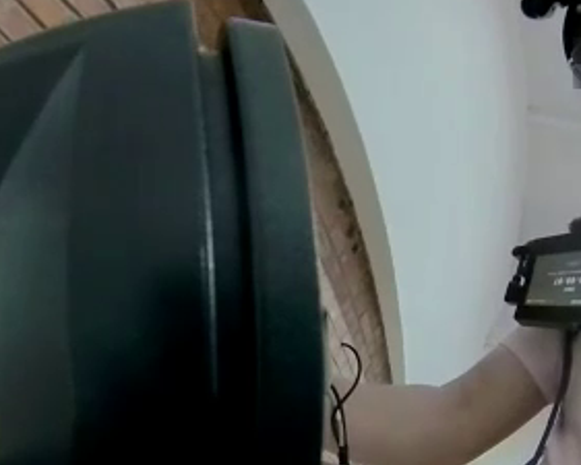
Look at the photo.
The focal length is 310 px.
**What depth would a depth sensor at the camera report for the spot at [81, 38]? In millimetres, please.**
65 millimeters

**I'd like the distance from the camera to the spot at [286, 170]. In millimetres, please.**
71 millimeters

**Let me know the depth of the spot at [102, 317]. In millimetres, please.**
51 millimeters

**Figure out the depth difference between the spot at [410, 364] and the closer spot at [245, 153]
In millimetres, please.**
1492 millimeters

